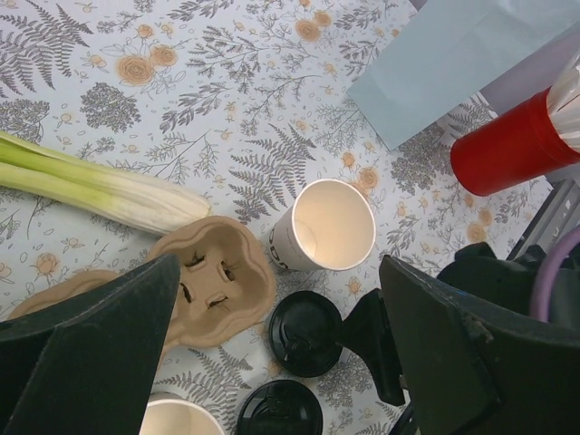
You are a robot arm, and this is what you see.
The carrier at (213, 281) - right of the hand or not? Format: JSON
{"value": false}
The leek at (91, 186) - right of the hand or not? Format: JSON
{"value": false}
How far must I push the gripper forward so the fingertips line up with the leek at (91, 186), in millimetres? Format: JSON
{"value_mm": 156}
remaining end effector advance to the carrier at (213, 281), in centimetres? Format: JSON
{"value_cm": 9.7}
